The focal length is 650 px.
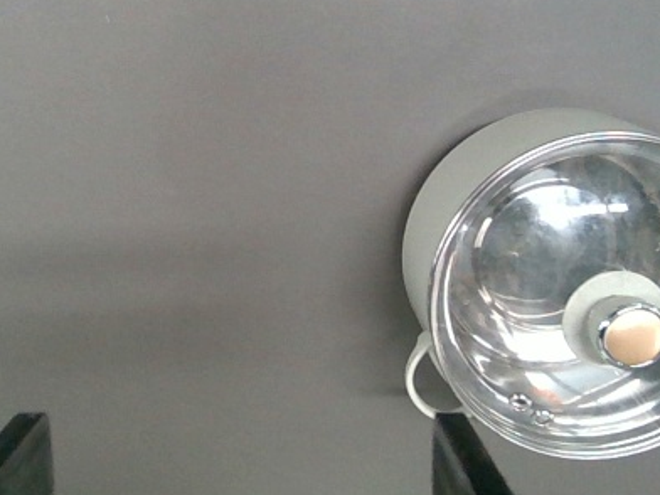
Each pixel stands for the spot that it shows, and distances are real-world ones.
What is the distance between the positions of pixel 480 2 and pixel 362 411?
1.293 ft

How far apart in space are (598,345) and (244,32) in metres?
0.361

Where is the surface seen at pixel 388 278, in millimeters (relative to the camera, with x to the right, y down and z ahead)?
(52, 28, 615)

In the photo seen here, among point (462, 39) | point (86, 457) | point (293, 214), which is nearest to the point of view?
point (462, 39)

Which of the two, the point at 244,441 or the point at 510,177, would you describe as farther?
the point at 244,441

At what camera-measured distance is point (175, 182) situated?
578 mm

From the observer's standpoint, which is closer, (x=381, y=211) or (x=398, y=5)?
(x=398, y=5)

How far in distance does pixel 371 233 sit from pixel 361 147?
8.0cm

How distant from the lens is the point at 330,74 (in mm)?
556

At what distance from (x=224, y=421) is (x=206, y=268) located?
0.532ft

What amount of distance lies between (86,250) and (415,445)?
374 millimetres

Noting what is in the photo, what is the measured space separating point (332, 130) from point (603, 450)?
32.6cm

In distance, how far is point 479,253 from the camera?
55.9 centimetres

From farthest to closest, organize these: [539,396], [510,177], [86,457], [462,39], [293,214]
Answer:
1. [86,457]
2. [293,214]
3. [462,39]
4. [539,396]
5. [510,177]

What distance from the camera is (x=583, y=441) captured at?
1.654 feet

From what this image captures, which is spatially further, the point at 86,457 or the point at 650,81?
the point at 86,457

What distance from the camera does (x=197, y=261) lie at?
0.603 metres

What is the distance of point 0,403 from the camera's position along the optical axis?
0.639 meters

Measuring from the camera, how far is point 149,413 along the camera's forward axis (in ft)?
2.130

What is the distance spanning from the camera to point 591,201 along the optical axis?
537 millimetres

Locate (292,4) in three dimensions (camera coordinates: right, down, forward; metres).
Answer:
(-0.032, -0.205, 0.536)

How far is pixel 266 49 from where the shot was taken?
546mm

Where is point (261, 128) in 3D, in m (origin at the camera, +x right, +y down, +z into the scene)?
(-0.061, -0.105, 0.567)
